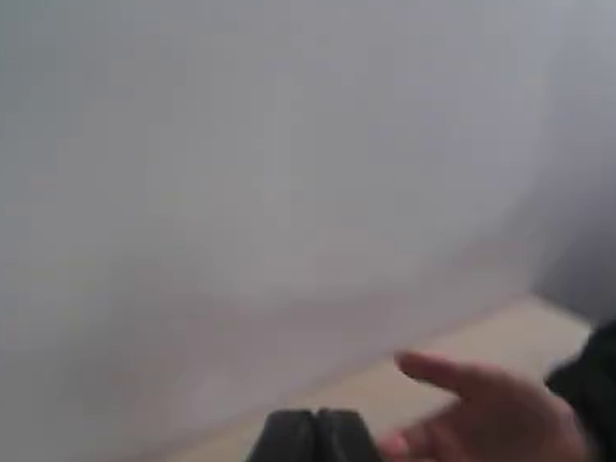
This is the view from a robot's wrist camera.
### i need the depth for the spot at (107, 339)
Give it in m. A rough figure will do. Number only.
0.57

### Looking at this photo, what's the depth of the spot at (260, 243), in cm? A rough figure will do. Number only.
63

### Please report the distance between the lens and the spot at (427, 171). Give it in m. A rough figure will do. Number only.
0.73

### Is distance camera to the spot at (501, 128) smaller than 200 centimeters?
Yes

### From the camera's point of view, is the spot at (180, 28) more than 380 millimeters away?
Yes

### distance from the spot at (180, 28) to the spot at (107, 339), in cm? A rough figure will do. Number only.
23

